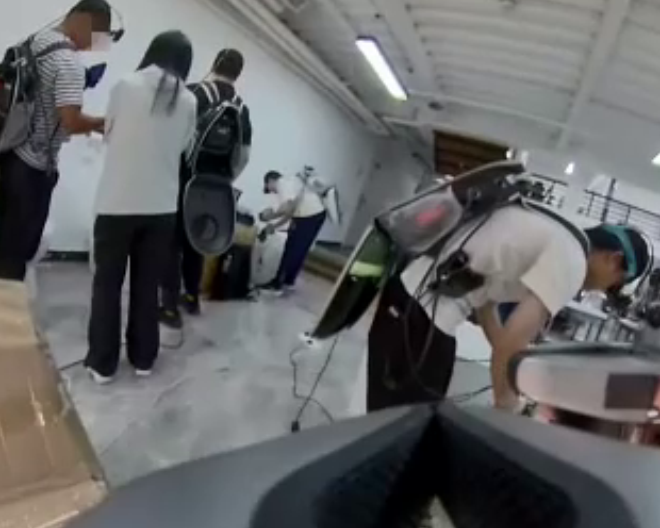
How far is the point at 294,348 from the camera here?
89.85 inches

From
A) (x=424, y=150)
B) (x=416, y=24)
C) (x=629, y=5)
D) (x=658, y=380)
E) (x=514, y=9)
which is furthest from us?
(x=424, y=150)

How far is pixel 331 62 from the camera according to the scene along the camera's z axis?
11.947 ft

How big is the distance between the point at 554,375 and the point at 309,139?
14.589 feet

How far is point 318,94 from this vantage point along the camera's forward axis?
4.011 metres

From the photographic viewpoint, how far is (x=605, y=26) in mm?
1155

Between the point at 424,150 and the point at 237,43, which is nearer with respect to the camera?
the point at 237,43

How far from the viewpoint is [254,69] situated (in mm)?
3145

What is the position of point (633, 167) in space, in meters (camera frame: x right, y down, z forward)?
(3.410, -1.149, 2.489)

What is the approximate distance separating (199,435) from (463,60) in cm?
350.3

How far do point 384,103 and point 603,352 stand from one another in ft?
15.274

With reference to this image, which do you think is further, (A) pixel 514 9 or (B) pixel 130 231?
(A) pixel 514 9

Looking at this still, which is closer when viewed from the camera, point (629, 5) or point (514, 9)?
point (629, 5)

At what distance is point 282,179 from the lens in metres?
3.161

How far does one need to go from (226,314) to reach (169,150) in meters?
1.492

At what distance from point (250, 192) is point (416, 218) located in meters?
3.166

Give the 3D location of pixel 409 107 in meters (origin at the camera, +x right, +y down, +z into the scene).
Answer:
(1.000, -2.155, 3.985)

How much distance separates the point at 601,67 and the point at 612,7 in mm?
638

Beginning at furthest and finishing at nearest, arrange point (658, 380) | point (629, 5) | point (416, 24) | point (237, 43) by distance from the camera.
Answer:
point (237, 43), point (416, 24), point (629, 5), point (658, 380)

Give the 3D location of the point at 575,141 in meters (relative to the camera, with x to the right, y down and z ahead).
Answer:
(2.809, -1.484, 2.847)

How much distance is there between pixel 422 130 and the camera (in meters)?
4.244

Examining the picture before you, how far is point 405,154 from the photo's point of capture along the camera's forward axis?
464.8cm

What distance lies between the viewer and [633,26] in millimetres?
1097
